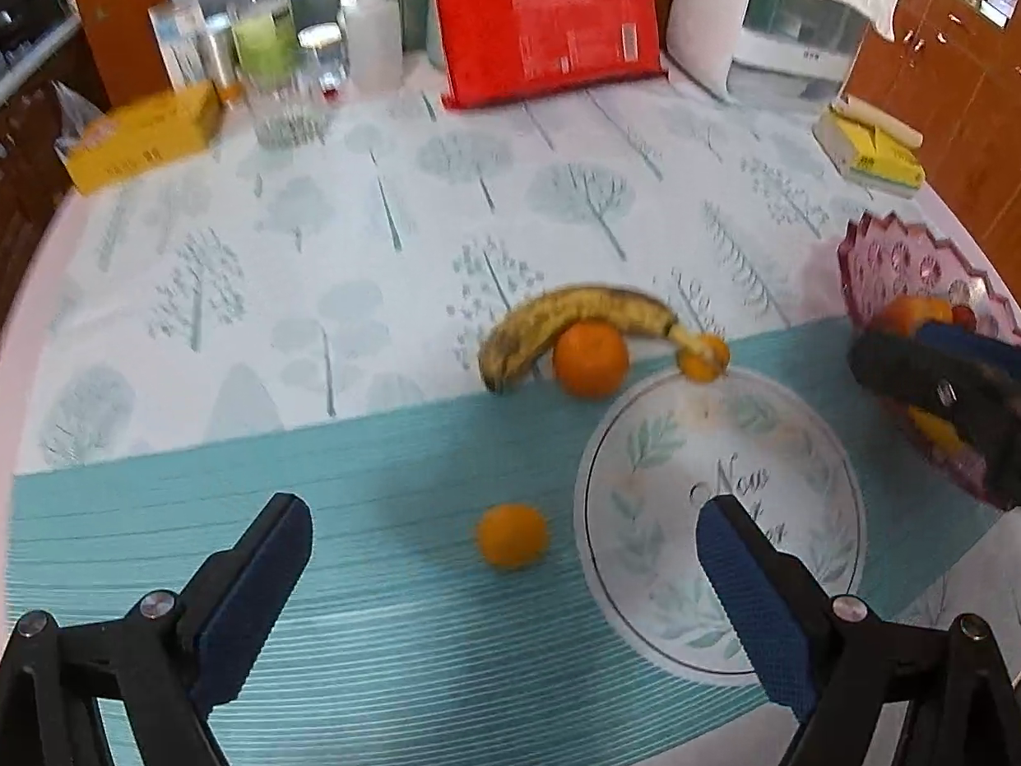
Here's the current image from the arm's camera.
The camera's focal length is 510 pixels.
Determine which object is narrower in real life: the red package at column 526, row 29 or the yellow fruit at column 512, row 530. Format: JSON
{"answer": "yellow fruit"}
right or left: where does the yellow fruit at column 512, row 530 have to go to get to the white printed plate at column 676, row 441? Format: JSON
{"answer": "right"}
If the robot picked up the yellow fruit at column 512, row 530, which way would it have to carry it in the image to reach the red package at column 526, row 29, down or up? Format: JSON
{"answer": "up"}
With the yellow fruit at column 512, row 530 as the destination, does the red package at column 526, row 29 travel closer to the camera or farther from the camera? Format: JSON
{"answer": "closer"}
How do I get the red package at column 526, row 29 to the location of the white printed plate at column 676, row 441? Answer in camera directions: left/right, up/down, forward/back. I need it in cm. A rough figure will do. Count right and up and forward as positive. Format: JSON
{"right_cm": 8, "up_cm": -38, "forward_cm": -13}
